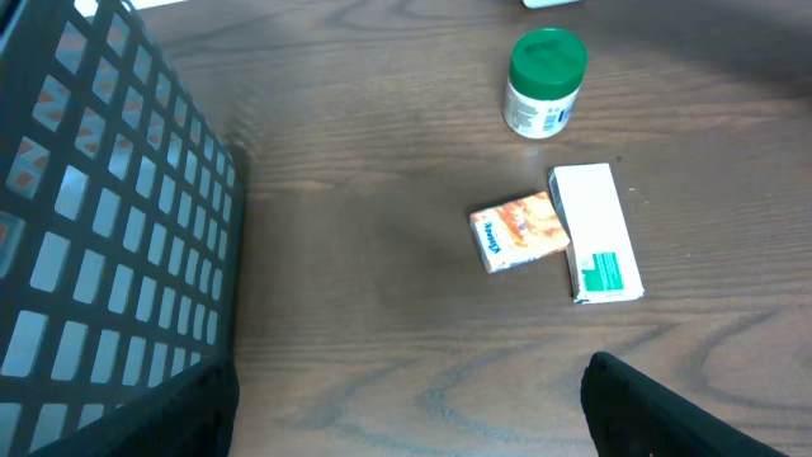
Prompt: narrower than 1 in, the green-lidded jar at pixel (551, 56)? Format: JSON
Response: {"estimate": false}

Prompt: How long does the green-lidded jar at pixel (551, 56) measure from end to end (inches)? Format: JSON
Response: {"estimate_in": 4.0}

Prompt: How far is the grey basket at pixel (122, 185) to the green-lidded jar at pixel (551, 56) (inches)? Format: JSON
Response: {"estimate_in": 13.5}

